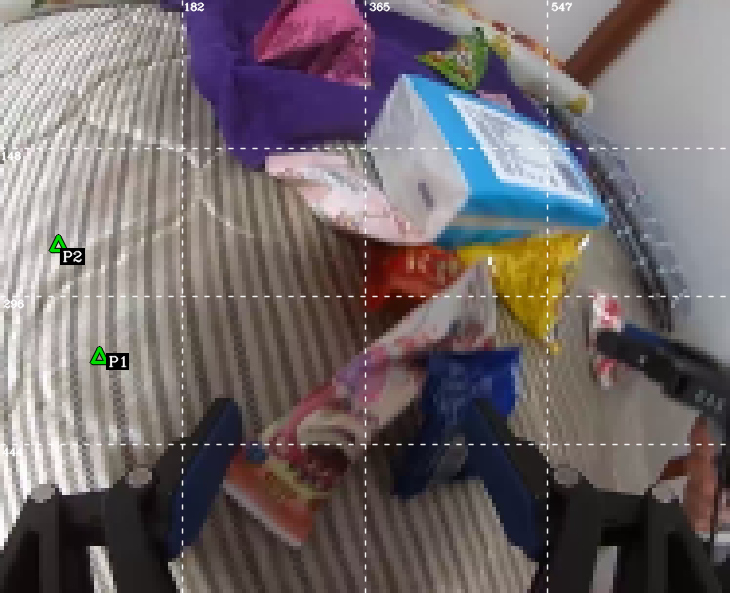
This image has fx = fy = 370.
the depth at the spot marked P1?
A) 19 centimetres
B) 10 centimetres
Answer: B) 10 centimetres
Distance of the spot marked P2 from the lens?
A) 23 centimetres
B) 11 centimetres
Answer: B) 11 centimetres
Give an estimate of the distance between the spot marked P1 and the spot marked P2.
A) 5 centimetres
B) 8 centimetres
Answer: A) 5 centimetres
